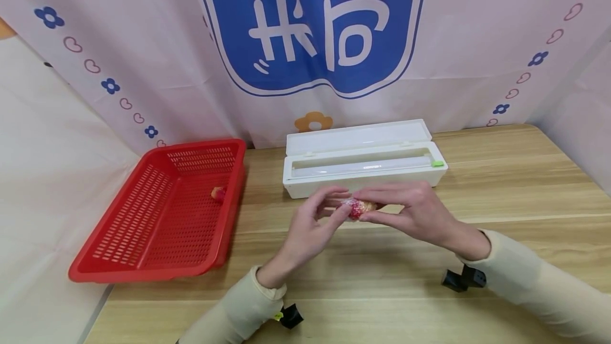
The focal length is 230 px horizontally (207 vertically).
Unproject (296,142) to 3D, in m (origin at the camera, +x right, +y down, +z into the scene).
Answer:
(-0.039, -0.081, 0.555)

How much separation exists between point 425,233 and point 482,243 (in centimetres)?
6.8

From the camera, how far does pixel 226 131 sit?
617 millimetres

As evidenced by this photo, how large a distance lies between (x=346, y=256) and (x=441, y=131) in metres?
0.47

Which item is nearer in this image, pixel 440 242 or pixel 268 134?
pixel 440 242

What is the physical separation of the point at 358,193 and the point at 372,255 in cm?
18.9

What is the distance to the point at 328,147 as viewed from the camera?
1.759ft

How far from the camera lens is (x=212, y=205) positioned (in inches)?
22.40

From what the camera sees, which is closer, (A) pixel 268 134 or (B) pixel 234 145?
(B) pixel 234 145

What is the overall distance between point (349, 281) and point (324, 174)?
0.23 meters

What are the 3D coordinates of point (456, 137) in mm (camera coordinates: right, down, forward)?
(390, -106, 624)

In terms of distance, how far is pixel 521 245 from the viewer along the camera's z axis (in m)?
0.29

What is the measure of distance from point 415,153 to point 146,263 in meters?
0.65

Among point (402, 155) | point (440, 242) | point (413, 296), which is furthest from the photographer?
point (402, 155)

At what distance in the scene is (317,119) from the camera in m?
0.60

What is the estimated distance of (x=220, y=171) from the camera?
0.62 m

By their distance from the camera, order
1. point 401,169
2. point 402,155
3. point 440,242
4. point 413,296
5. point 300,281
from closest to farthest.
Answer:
1. point 440,242
2. point 413,296
3. point 300,281
4. point 401,169
5. point 402,155

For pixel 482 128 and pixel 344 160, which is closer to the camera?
pixel 344 160

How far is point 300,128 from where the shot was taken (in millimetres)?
625

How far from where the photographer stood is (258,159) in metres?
0.66

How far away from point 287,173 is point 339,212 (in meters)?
0.22

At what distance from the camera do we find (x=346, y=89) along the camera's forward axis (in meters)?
0.53

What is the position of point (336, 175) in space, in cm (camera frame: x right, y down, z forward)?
(5.1, 0.6, 48.5)
